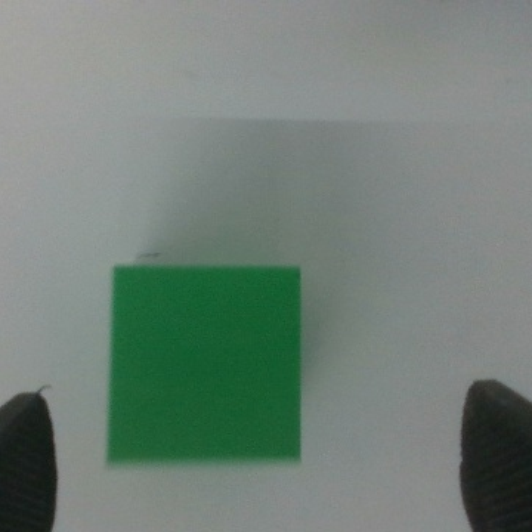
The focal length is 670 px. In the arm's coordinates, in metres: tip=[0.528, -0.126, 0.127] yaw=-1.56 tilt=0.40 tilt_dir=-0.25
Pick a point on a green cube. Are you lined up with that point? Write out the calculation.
Green cube: at (204, 364)
Spot straight below the gripper: (230, 392)
Gap right in the picture ≈ -0.006 m
Gap up in the picture ≈ 0.008 m
Picture right, in the arm's axes = (cos(yaw), sin(yaw)) = (cos(-1.56), sin(-1.56)) = (0.011, -1.000)
Picture up, in the arm's axes = (-sin(yaw), cos(yaw)) = (1.000, 0.011)
Move = gap right × picture right + gap up × picture up = -0.006 × (0.011, -1.000) + 0.008 × (1.000, 0.011) = (0.008, 0.006) m
Goal = tip + move = (0.528, -0.126) + (0.008, 0.006) = (0.536, -0.120) m
Length of the move = √(0.008² + 0.006²) = 0.010 m
Lined up (within 0.02 m)? 0.010 < 0.02, so yes
